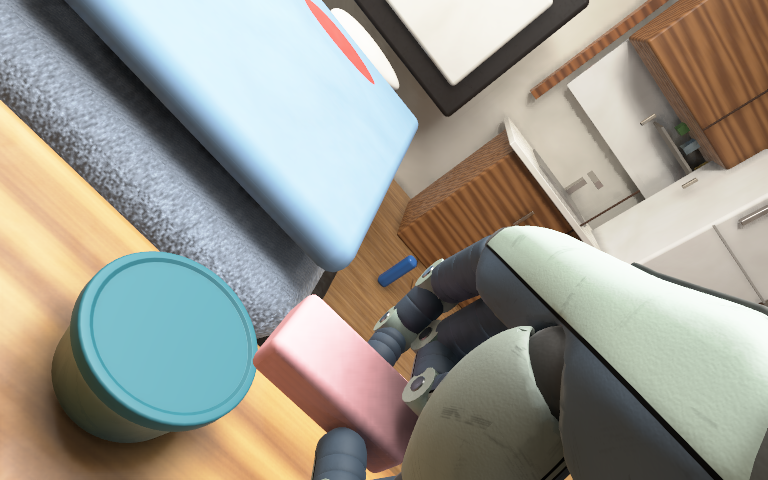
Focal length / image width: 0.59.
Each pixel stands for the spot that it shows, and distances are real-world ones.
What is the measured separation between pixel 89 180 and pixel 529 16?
2.179m

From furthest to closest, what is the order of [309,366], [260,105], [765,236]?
[765,236] > [260,105] > [309,366]

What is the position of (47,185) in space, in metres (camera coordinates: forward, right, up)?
(0.306, -0.222, 0.036)

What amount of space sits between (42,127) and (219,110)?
0.313 m

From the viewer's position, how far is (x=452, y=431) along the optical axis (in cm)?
7.9

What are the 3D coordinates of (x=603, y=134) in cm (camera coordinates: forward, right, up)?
(281.8, 133.5, 64.2)

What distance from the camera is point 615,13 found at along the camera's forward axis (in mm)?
2600

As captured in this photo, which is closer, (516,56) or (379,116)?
(379,116)

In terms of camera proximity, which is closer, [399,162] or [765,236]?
[399,162]

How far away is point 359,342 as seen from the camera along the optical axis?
13.8cm

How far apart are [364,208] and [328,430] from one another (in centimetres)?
92.2

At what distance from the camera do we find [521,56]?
7.969 feet

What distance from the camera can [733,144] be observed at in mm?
2414

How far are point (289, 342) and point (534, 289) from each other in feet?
0.214

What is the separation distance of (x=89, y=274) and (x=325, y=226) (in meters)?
0.594

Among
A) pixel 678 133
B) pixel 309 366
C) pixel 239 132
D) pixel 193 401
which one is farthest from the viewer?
pixel 678 133

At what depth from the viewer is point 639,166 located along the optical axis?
9.392 feet

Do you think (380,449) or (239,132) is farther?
(239,132)

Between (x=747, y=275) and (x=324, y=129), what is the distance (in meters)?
2.337

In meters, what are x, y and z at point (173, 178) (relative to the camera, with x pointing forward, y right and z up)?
(0.874, -0.397, 0.116)

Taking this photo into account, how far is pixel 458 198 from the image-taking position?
256.9 centimetres

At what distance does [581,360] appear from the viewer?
0.068 m

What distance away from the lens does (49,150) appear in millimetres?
322
